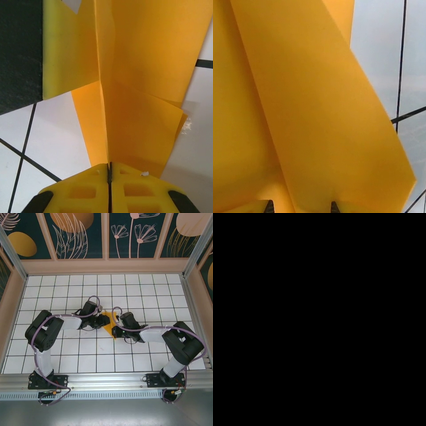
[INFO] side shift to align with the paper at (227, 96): 2.6 centimeters left
